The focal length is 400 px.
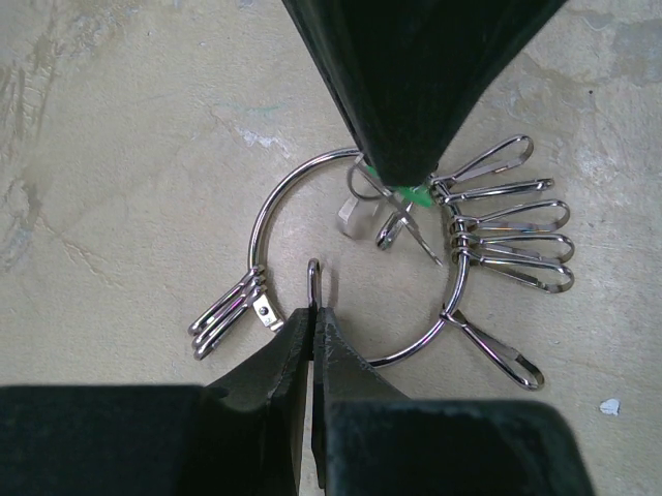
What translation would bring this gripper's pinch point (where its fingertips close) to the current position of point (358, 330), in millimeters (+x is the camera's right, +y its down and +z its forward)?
(16, 4, 2)

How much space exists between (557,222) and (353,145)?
0.08 metres

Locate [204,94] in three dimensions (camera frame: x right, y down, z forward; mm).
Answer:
(-61, -72, 184)

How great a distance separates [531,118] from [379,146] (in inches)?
3.64

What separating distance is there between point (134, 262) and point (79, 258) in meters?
0.03

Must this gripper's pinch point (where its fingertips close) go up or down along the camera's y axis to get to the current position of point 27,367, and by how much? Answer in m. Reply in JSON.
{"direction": "down", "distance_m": 0.029}

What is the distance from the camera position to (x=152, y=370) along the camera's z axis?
0.17m

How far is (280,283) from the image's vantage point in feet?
0.53

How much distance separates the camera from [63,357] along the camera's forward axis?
0.590ft

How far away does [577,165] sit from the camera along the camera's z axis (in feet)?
0.46

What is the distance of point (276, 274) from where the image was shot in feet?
0.53

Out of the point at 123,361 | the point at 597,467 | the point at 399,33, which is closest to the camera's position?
the point at 399,33

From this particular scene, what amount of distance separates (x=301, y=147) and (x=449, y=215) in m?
0.07

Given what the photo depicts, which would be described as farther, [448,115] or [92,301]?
[92,301]

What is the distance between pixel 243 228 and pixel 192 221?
2.5cm

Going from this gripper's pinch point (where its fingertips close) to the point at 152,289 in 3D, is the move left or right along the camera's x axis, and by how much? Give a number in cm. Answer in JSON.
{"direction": "left", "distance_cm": 7.2}

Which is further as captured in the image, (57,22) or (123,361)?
(57,22)

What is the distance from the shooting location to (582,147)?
5.53 inches

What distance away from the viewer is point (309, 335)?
125mm

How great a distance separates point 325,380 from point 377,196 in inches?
3.46

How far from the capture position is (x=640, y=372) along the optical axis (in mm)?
126

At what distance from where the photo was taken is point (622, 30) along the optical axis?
143mm

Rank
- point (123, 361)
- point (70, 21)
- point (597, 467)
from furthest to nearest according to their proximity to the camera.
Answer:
point (70, 21) > point (123, 361) > point (597, 467)

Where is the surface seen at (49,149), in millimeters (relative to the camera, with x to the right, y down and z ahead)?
(-146, -52, 202)

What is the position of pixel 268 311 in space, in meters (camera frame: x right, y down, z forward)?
(-0.027, 0.024, 0.158)

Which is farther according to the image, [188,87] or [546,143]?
[188,87]

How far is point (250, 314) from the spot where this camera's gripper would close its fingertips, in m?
0.03
